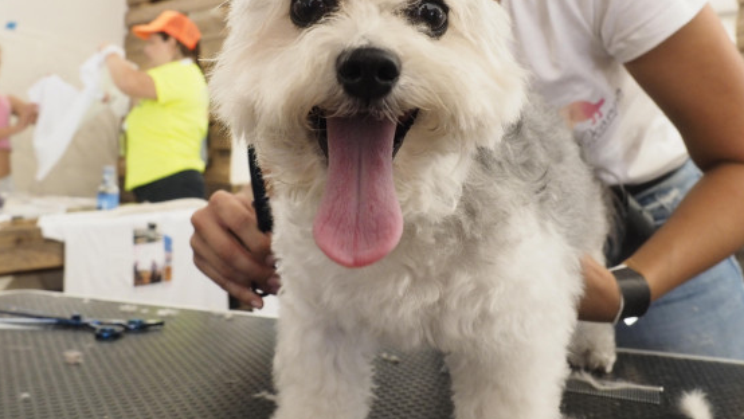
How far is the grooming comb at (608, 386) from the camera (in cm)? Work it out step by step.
Edges: (567, 380), (662, 395)
Actual size ≈ 14.6 cm
Size in pixels = √((662 − 567)² + (395 − 380)²) = 96 px
Focal length ≈ 610 px
Depth = focal length × actual size ÷ size in pixels = 610 × 14.6 ÷ 96 = 92.8 cm
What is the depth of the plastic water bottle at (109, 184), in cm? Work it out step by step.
Edges: (106, 165), (108, 209)
Actual size ≈ 22.1 cm
Size in pixels = √((108 − 106)² + (209 − 165)²) = 44 px
Depth = focal length × actual size ÷ size in pixels = 610 × 22.1 ÷ 44 = 306.4 cm
